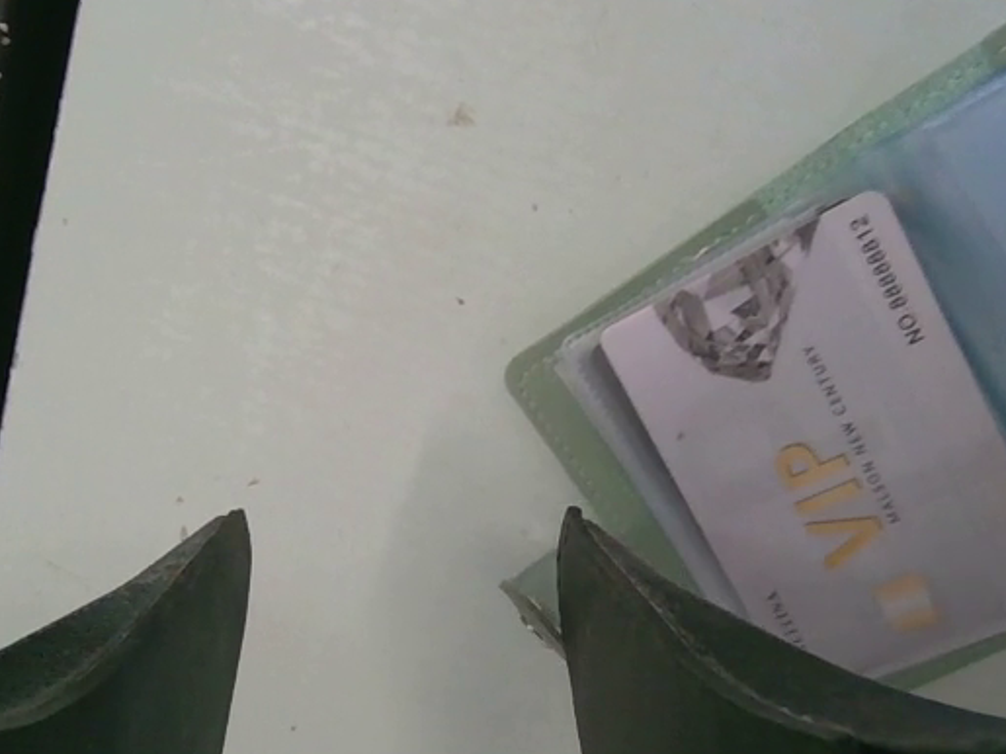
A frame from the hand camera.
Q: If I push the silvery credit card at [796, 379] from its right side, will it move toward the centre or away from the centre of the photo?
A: toward the centre
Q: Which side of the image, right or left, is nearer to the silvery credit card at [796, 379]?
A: right
